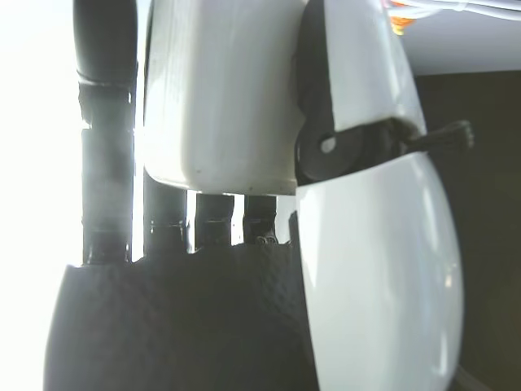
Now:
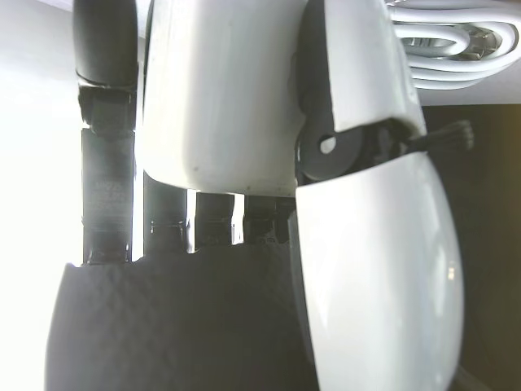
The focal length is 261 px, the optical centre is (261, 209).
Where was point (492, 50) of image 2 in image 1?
out of view
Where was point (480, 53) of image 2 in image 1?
out of view
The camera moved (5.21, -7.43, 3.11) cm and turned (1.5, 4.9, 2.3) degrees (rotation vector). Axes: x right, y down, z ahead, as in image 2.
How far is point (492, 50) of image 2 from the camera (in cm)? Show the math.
Match in image 1: out of view, so can't triangulate
Depth by eye ≈ 17.5 cm
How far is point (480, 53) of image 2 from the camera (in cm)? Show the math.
Match in image 1: out of view, so can't triangulate
Depth by eye ≈ 17.9 cm
